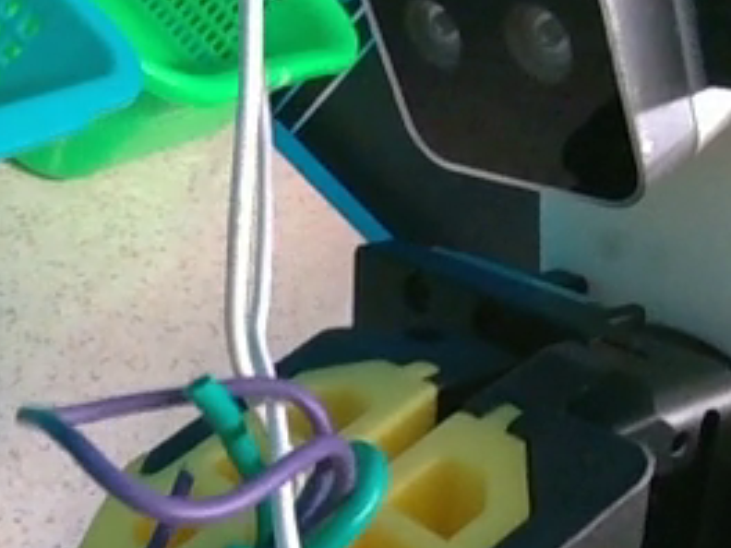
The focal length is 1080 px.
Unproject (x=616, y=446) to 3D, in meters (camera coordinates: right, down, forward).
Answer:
(0.027, 0.019, 0.119)

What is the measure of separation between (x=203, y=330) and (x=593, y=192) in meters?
0.399

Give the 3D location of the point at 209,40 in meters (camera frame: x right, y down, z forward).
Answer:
(-0.096, -0.141, 0.667)

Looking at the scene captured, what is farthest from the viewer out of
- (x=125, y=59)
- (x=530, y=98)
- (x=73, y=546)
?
(x=125, y=59)

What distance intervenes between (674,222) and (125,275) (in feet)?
1.260

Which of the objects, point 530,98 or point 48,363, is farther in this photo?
point 48,363

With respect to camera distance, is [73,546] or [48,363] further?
[48,363]

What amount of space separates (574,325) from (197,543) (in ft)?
0.196

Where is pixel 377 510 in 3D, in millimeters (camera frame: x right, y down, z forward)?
(1, 26, 116)

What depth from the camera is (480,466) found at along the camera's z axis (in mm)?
121

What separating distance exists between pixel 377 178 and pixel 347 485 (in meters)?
0.642

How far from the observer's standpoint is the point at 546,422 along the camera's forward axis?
12.5 cm

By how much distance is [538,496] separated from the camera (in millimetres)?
115

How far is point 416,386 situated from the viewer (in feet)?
0.456

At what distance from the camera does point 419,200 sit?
74.7 centimetres

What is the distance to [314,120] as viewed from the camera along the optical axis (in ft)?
2.472

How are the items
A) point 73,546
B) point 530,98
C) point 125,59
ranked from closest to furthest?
point 530,98
point 73,546
point 125,59

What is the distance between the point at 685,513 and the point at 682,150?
0.044 m

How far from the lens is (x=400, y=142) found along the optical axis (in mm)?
740

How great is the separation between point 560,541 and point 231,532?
3.7 cm

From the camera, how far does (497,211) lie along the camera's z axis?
2.405 ft

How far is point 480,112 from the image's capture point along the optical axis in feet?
0.462
